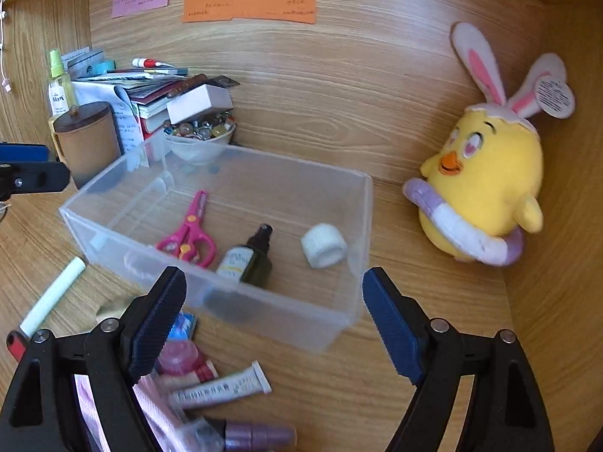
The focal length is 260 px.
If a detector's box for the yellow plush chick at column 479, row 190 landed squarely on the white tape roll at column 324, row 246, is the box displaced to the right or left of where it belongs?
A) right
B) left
B
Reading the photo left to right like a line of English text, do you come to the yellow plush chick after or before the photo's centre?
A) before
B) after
B
